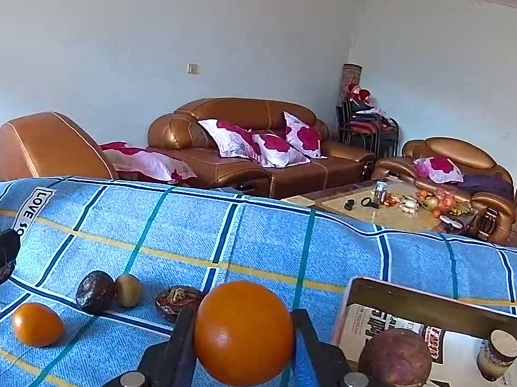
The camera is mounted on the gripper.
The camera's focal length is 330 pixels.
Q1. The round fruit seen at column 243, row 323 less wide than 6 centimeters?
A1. Yes.

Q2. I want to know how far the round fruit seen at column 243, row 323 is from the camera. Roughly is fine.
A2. 10 centimeters.

